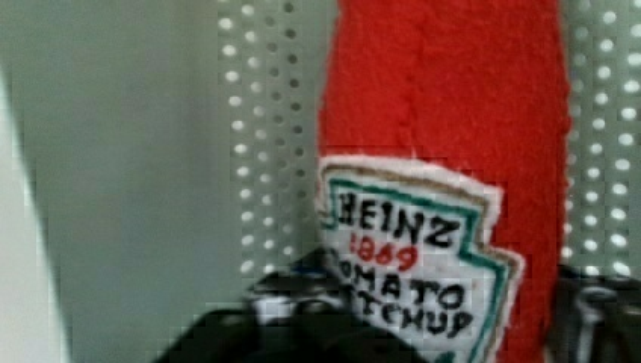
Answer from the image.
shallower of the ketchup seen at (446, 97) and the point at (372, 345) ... point at (372, 345)
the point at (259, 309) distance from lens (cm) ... 11.4
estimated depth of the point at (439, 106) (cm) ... 11.2
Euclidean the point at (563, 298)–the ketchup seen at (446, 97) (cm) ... 6.4
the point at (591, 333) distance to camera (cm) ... 11.5
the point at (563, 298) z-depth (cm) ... 12.6
